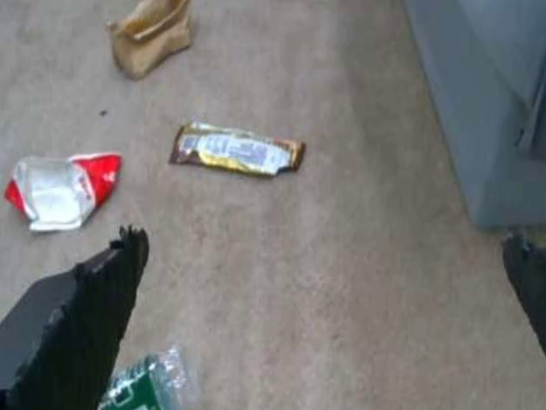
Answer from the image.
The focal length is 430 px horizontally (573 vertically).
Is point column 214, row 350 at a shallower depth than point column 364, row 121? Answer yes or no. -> Yes
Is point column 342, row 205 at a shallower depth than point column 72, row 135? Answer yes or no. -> Yes
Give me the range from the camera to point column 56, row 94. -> Close to 0.822m.
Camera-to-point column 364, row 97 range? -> Point column 364, row 97 sits about 0.731m away.
